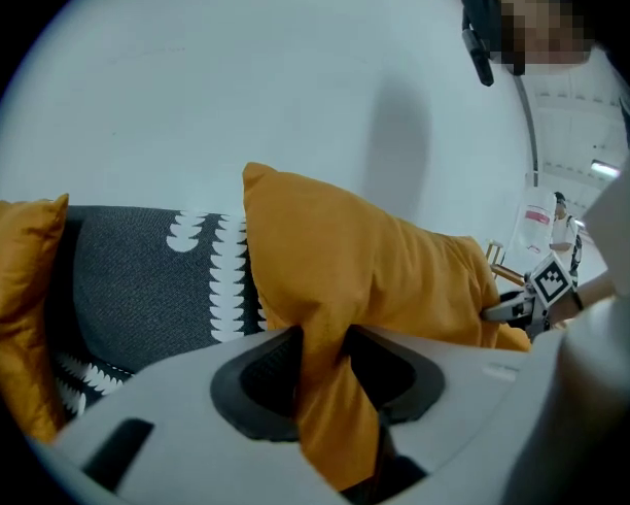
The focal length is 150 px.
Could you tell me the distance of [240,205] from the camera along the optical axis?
0.226m

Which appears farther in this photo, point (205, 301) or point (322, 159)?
point (322, 159)

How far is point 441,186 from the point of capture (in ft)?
1.156

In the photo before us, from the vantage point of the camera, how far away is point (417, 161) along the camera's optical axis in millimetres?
298

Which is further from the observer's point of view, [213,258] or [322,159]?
[322,159]

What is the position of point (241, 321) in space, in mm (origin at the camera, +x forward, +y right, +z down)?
(200, -105, 98)

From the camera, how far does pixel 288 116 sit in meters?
0.198

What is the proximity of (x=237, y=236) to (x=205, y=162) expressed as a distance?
12.9 cm

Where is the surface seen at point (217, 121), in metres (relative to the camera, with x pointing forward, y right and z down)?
(0.168, -0.147, -0.196)

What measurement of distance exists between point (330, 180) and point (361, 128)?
122mm

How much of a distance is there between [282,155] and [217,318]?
26.3 cm

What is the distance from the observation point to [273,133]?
202 millimetres

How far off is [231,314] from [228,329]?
0.023 metres

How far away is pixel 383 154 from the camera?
0.881ft

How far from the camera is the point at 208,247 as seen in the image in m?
0.184

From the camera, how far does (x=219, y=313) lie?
0.622 ft

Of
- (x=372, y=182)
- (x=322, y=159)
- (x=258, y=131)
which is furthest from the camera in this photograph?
(x=372, y=182)

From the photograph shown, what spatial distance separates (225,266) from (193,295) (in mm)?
62

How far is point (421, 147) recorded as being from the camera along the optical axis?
0.288 m

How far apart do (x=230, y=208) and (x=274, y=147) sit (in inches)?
4.63

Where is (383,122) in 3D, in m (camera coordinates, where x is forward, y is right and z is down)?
(0.241, 0.136, -0.263)

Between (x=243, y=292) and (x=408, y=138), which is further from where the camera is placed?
(x=408, y=138)

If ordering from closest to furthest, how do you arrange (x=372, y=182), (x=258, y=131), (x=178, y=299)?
1. (x=178, y=299)
2. (x=258, y=131)
3. (x=372, y=182)
